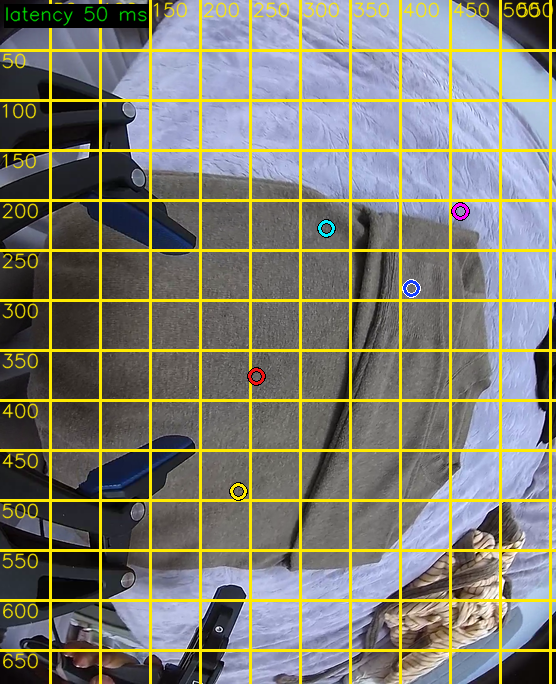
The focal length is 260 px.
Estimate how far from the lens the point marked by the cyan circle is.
8.0 in
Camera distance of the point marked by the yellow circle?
8.5 in
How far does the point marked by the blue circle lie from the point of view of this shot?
8.6 in
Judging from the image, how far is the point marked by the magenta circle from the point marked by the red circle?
11.9 in
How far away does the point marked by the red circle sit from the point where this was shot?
8.2 in
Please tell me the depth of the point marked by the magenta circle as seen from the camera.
8.7 in
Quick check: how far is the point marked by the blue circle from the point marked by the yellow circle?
9.8 in
